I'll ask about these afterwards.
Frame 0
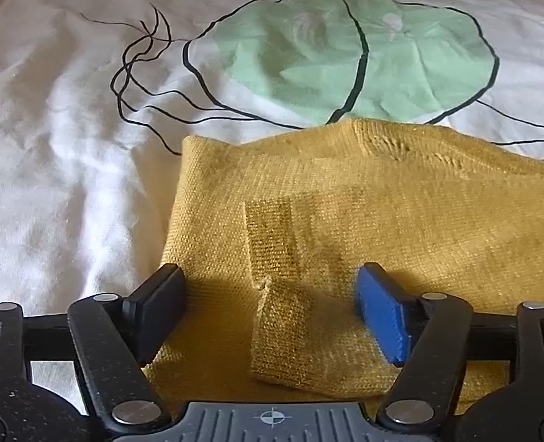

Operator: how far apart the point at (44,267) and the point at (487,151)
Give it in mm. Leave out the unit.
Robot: 198
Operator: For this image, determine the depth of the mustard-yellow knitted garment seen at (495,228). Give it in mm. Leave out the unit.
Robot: 158
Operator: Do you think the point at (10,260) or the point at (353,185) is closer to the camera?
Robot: point at (10,260)
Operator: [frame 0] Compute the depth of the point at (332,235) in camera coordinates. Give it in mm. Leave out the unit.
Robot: 158
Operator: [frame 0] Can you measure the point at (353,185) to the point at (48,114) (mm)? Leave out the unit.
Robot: 166
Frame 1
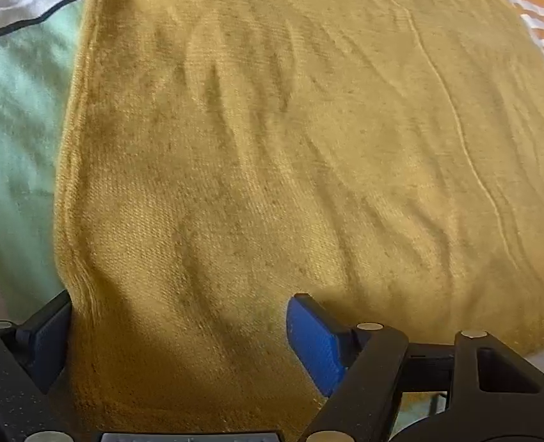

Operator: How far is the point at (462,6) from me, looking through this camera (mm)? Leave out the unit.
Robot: 336
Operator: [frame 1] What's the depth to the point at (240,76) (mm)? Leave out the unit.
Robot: 202
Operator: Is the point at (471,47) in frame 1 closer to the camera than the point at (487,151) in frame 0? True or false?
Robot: False.
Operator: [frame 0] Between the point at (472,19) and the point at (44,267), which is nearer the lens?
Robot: point at (44,267)
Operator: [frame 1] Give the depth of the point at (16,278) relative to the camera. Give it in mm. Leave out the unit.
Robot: 130
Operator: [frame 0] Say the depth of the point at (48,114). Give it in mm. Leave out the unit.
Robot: 226
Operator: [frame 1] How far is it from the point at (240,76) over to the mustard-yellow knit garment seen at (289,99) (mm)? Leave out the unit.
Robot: 24
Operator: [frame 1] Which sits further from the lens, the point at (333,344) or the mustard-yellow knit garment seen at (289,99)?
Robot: mustard-yellow knit garment seen at (289,99)
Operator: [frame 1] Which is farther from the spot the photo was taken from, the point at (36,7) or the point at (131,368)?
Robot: point at (36,7)
